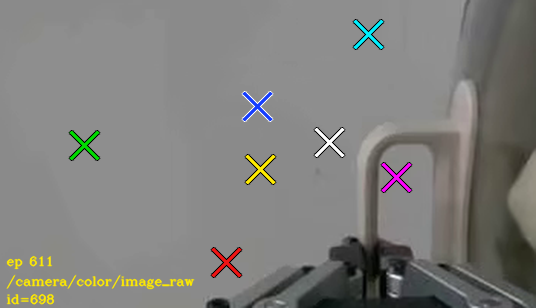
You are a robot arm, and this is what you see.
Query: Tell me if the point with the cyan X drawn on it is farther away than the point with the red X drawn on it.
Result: nope
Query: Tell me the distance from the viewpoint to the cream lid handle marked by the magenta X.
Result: 544 millimetres
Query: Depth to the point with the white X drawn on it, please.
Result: 547 millimetres
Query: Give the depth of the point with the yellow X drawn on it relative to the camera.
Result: 568 millimetres
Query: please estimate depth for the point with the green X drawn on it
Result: 598 millimetres
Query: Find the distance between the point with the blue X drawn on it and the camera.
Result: 551 millimetres
